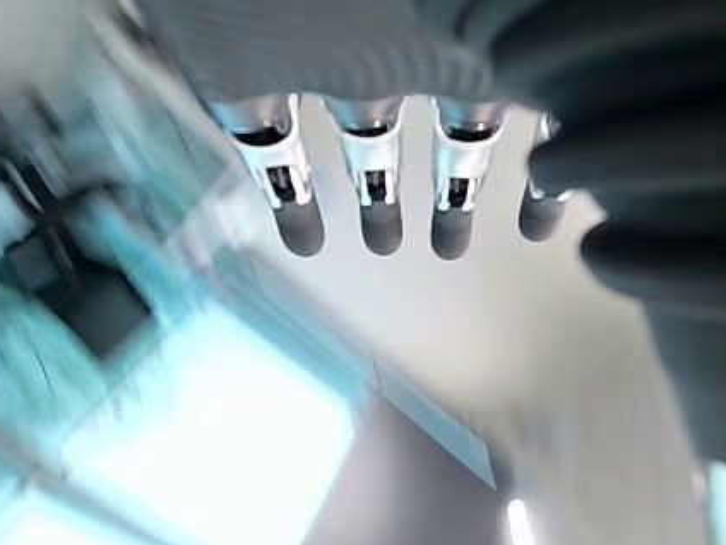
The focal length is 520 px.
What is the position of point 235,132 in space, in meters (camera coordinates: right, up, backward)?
(-0.030, 0.033, -0.127)

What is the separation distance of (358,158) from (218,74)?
0.205ft

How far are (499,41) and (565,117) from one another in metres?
0.01

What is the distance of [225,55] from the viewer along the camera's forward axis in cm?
9.1

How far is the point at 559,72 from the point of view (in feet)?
0.20

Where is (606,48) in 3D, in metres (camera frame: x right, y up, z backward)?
(0.027, 0.024, -0.056)

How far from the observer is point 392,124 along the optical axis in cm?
14.3

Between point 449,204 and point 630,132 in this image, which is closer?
point 630,132

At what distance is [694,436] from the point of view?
0.272ft

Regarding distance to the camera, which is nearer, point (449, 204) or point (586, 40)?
point (586, 40)

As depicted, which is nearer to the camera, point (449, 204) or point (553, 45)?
point (553, 45)

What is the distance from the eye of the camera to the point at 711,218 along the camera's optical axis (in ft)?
0.20

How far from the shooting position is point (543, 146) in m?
0.07

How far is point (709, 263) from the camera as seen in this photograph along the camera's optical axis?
5.9 centimetres

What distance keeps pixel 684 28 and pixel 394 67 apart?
4.2 cm

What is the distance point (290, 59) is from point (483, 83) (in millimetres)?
32

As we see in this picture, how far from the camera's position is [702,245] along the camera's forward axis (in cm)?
6.1

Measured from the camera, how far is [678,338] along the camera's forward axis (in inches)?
2.82

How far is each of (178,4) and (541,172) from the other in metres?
0.06

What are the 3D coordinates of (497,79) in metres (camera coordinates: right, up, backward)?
(0.018, 0.025, -0.069)
